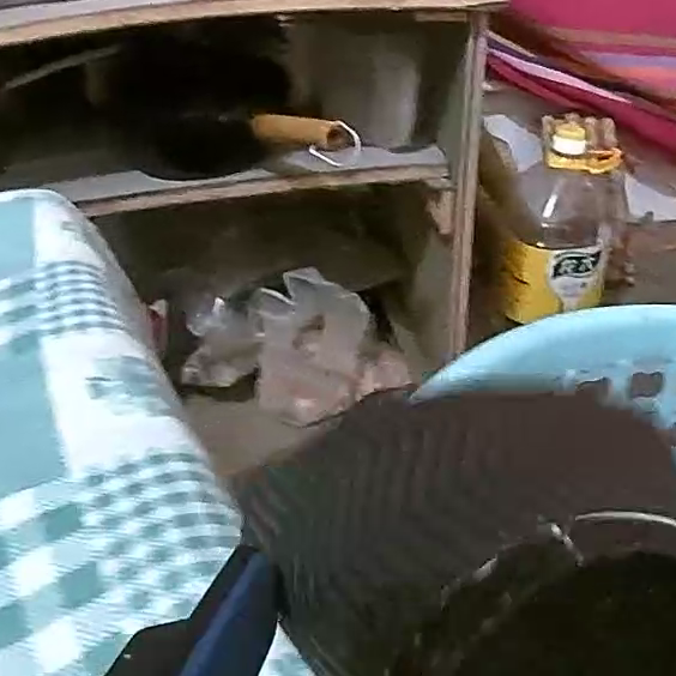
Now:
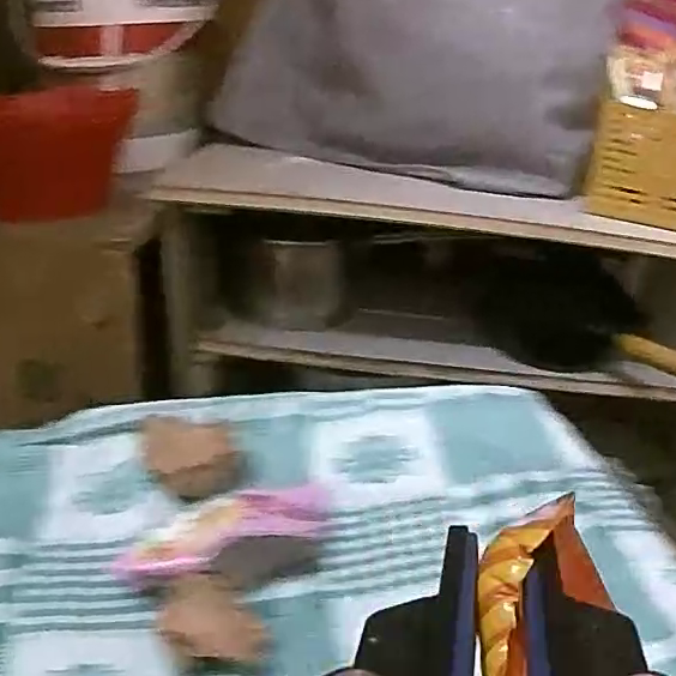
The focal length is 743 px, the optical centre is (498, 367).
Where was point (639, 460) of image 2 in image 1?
[366, 268]
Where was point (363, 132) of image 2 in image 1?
out of view
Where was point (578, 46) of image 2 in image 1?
out of view
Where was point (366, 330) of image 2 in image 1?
[8, 187]
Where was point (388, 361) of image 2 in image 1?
hidden
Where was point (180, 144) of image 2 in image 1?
out of view
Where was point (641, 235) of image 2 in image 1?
out of view
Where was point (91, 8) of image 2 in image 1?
out of view
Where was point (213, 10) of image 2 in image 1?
out of view
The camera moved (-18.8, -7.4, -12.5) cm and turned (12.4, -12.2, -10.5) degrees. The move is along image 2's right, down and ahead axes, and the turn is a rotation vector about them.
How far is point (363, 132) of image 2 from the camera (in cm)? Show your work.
Same point in image 1: out of view, so can't triangulate
Depth: about 84.8 cm
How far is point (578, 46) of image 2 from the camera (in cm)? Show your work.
Same point in image 1: out of view, so can't triangulate
Depth: about 77.6 cm
